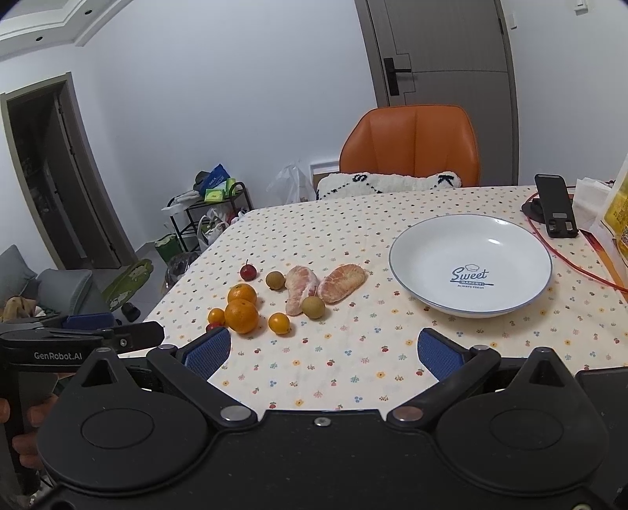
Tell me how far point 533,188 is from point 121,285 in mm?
2815

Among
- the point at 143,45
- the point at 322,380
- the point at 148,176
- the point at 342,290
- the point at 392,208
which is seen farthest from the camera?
the point at 148,176

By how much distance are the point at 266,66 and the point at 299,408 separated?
6.237 feet

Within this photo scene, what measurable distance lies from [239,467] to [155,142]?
100.10 inches

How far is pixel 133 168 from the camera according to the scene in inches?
84.02

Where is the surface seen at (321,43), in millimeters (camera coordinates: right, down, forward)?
(-12, -1290, 1399)

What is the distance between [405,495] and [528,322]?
1.002 ft

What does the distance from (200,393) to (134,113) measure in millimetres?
2652

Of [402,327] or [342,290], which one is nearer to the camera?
[402,327]

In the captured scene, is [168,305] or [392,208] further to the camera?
[392,208]

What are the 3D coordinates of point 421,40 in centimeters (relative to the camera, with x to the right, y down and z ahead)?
(56.2, -125.4, 126.3)

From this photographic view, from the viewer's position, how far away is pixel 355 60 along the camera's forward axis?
142.7cm

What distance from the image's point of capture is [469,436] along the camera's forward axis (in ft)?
0.148

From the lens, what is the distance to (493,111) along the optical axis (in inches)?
54.63

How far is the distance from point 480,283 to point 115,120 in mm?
2852

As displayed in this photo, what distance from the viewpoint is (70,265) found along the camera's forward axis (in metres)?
2.615

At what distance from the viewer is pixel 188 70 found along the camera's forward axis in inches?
62.80

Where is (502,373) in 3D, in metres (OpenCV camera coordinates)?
(0.057, 0.036, 0.075)

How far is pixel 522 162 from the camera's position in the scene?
143.8 centimetres

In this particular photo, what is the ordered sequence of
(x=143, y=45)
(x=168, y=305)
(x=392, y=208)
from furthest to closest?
(x=143, y=45), (x=392, y=208), (x=168, y=305)

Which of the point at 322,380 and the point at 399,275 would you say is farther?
the point at 399,275

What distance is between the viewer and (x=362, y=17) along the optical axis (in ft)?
4.097

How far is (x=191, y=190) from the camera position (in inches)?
76.85
